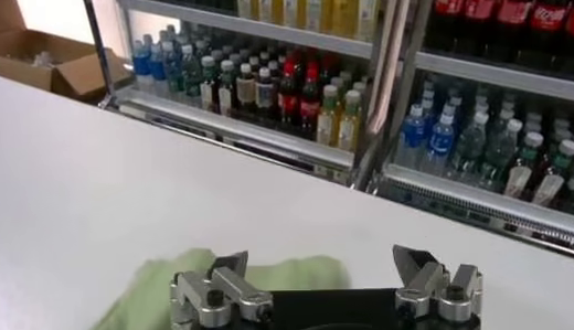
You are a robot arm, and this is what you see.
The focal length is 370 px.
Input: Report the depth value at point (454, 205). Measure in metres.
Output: about 0.989 m
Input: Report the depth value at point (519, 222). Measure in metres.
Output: about 0.927 m
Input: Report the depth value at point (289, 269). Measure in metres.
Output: about 0.253 m
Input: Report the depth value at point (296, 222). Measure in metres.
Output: about 0.293 m
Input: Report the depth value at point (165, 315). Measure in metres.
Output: about 0.223 m
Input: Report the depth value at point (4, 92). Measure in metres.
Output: about 0.465 m
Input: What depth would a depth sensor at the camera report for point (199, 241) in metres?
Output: about 0.275 m
